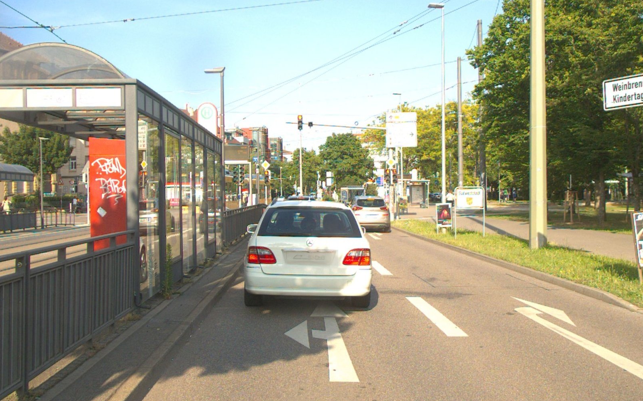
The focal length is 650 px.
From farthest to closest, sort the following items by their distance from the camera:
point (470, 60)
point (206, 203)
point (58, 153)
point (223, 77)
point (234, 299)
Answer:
point (58, 153)
point (470, 60)
point (223, 77)
point (206, 203)
point (234, 299)

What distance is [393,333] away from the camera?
7.56m

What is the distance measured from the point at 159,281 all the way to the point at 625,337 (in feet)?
18.9

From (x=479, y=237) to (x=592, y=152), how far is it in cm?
843

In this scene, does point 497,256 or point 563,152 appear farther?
point 563,152

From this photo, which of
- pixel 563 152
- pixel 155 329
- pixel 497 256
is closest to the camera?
pixel 155 329

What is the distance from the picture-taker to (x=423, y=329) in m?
7.74

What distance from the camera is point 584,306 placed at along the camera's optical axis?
380 inches

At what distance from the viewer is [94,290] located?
572 cm

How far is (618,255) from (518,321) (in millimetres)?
8158

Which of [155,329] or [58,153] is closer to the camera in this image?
[155,329]

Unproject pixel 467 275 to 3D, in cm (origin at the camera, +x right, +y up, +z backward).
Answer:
(297, -147, -1327)

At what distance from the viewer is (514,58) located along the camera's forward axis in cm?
3244

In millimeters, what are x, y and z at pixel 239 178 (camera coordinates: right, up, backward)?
(-5317, 1362, -41853)

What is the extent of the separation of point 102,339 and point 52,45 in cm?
323

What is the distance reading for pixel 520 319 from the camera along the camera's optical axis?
27.9 ft

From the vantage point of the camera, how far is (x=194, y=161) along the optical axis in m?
11.4

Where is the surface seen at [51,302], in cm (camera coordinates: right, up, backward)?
(-203, -73, -485)

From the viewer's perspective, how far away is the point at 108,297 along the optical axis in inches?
245

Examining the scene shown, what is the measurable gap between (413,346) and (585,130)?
20137mm

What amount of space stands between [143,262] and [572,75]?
765 inches

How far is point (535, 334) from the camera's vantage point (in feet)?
24.7

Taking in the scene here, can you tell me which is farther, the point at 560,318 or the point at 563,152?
the point at 563,152
